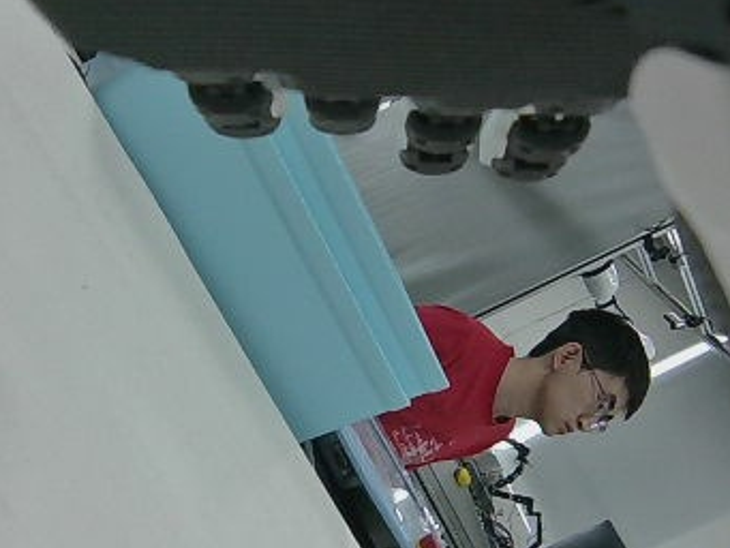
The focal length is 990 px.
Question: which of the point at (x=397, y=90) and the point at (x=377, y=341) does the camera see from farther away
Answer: The point at (x=377, y=341)

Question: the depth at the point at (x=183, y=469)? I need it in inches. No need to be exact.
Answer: Around 18 in

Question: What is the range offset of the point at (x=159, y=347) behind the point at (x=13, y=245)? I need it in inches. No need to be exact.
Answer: Around 5 in

